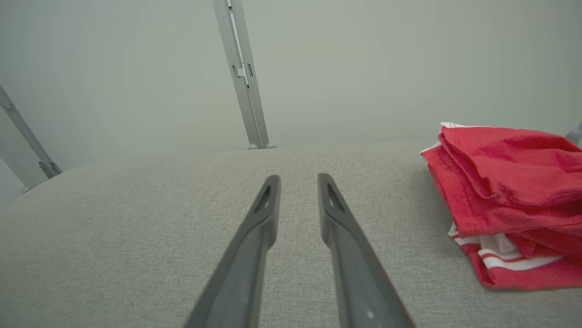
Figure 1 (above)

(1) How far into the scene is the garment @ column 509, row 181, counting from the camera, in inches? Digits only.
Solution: 7.1
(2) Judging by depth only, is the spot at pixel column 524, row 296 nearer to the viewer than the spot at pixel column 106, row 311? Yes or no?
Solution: Yes.
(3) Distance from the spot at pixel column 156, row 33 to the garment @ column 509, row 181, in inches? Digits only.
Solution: 33.9
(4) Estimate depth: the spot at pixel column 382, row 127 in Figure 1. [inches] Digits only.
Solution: 27.6
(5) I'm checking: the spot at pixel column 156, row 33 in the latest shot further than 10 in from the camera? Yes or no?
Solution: Yes.
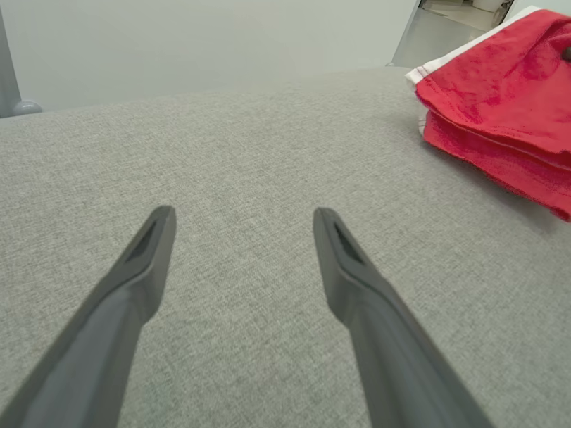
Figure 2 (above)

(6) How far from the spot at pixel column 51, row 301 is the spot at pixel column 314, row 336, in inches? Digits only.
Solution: 4.3
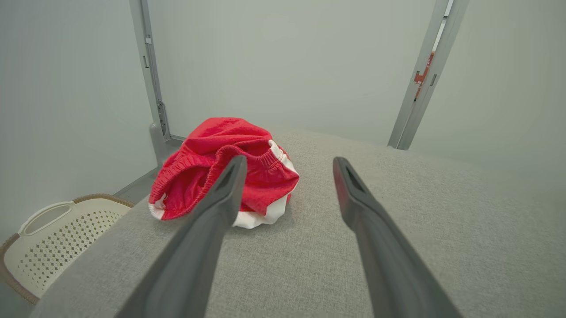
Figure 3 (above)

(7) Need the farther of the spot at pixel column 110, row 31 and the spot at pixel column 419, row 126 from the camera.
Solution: spot at pixel column 419, row 126
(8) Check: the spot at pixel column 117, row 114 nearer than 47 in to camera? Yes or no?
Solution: Yes.
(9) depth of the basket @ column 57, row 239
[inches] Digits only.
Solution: 20.4
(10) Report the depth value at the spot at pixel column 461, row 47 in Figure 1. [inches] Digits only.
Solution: 22.2
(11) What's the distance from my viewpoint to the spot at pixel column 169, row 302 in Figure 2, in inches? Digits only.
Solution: 5.6
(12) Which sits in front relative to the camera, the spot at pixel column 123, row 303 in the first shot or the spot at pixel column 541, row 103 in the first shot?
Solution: spot at pixel column 123, row 303 in the first shot
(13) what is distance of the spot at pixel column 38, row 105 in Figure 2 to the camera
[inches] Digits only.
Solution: 18.8
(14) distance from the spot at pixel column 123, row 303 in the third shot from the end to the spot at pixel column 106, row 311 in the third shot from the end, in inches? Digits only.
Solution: 0.7
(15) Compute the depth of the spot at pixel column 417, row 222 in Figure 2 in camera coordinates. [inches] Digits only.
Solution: 9.1
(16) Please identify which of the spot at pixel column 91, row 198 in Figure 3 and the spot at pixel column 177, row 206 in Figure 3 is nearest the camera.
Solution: spot at pixel column 177, row 206 in Figure 3
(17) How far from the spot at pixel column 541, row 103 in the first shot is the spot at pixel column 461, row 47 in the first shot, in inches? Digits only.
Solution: 11.5
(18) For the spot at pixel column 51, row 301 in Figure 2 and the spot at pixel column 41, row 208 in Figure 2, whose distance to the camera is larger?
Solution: spot at pixel column 41, row 208 in Figure 2
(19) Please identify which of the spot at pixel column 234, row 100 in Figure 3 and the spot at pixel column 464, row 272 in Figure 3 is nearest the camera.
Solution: spot at pixel column 464, row 272 in Figure 3
